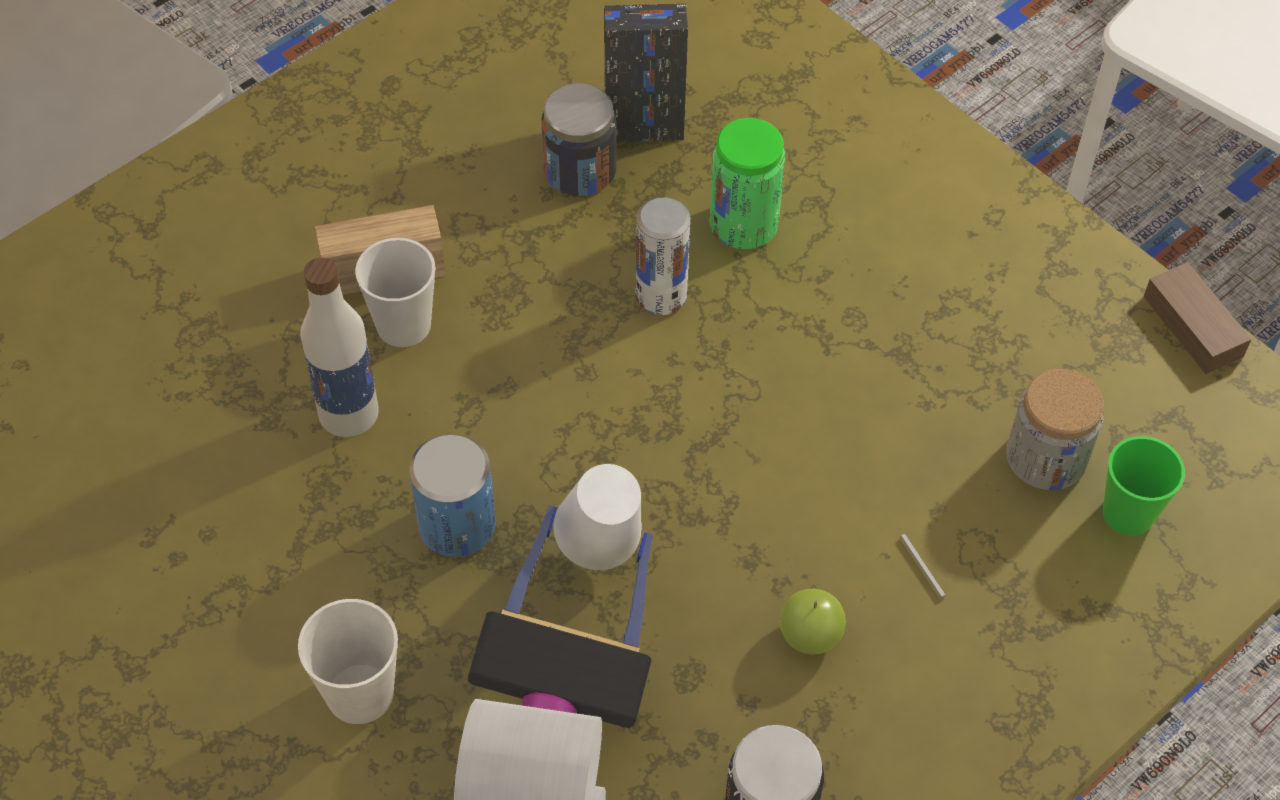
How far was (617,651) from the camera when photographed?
1827 millimetres

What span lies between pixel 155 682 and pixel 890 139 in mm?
973

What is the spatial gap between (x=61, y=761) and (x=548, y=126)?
2.615ft

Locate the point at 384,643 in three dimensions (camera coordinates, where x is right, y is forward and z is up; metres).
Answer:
(-0.229, 1.853, -0.218)

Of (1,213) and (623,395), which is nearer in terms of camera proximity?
(623,395)

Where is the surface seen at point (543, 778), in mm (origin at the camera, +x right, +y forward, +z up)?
(-72, 1533, -281)

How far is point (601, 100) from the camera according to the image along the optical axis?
7.071ft

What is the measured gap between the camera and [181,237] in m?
2.179

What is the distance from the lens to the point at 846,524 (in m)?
1.991

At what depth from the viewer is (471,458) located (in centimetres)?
189.9

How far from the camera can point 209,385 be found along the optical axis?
2075 millimetres

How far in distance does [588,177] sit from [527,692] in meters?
0.618

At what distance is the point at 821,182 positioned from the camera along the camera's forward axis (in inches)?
87.69

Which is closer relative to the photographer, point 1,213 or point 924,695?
point 924,695

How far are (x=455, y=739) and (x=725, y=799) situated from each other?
0.831 feet

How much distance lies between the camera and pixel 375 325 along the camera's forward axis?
2092 mm

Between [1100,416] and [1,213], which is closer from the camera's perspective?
[1100,416]
